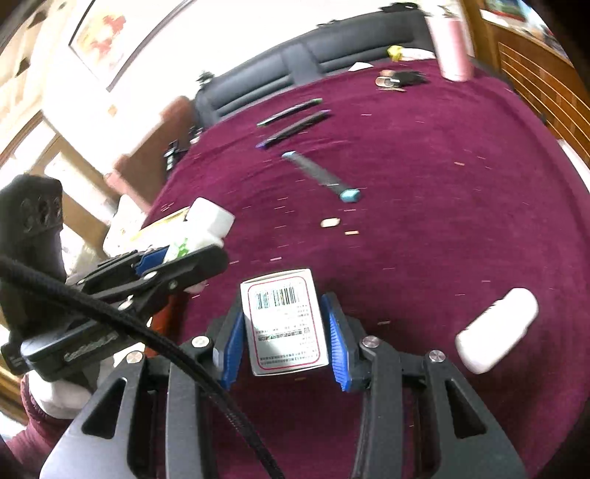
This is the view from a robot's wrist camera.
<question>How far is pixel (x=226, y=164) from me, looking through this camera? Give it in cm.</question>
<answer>45.3</answer>
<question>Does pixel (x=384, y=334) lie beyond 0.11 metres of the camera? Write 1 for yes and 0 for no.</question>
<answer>1</answer>
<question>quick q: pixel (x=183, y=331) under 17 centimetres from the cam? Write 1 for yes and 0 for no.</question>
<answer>0</answer>
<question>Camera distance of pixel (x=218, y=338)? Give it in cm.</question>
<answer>8.5</answer>
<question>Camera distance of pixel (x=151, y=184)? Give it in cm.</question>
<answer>129.6</answer>
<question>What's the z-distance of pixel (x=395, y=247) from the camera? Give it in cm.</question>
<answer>18.9</answer>
